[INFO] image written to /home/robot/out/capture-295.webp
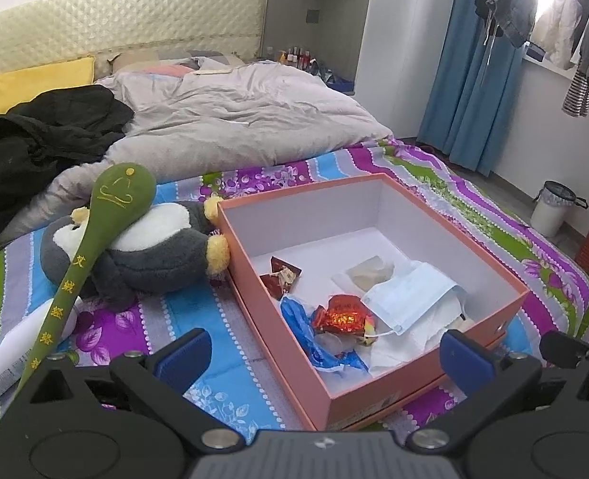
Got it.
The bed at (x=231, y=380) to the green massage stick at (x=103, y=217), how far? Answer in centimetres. 27.9 cm.
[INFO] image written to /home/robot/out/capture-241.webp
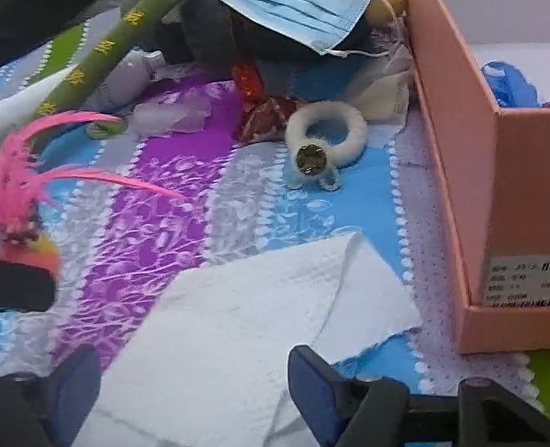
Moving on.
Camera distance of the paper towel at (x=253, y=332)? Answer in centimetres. 21.7 cm.
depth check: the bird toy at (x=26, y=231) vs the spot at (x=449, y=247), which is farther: The spot at (x=449, y=247).
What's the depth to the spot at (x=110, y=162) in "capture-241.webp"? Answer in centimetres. 38.1 cm.
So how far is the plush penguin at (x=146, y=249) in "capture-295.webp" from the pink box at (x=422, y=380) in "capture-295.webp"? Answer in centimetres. 37.9 cm.
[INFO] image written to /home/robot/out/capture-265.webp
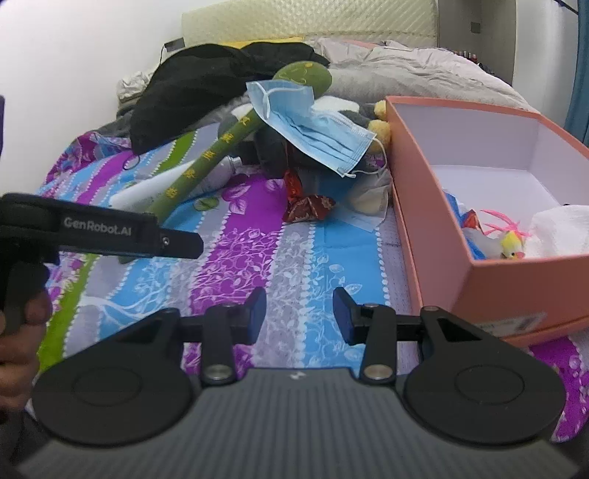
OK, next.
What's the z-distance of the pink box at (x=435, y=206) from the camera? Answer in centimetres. 17.3 cm.
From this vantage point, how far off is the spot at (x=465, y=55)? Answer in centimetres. 141.1 cm.
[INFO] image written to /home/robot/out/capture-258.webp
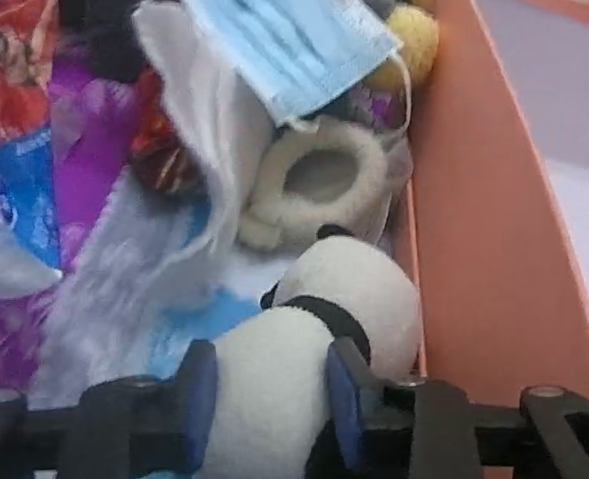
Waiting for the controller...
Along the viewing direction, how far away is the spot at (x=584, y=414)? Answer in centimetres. 8.3 cm.
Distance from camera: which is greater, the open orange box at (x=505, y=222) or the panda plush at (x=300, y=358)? The open orange box.
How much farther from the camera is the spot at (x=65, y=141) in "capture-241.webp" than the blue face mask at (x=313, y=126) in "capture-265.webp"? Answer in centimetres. 7.9 cm.
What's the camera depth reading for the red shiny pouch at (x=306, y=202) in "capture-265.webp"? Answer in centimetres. 34.5 cm.
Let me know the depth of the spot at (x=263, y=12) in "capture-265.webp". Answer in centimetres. 141.5 cm.
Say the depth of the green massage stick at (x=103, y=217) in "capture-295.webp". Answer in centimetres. 44.7 cm.
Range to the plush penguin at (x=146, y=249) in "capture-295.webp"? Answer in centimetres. 45.1 cm.
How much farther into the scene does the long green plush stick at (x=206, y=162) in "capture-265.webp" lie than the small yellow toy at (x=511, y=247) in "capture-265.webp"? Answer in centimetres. 13.0 cm.
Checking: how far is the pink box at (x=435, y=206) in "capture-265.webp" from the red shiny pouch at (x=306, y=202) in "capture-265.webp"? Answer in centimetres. 19.2 cm.
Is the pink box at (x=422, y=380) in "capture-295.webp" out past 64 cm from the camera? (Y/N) N.
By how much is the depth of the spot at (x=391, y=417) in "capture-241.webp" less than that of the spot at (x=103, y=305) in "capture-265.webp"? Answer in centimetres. 16.3 cm.
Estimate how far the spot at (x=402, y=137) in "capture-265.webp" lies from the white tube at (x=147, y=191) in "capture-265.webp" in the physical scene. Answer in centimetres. 36.5 cm.
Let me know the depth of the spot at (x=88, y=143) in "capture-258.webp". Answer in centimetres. 31.9 cm.
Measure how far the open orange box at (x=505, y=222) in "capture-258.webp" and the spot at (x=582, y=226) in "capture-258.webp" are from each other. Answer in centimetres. 21.8 cm.
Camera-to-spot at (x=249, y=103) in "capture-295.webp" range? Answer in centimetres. 103.6 cm.
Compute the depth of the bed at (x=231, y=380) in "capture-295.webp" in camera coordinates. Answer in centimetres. 40.8 cm.
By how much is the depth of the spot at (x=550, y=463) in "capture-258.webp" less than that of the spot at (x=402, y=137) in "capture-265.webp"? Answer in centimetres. 19.3 cm.
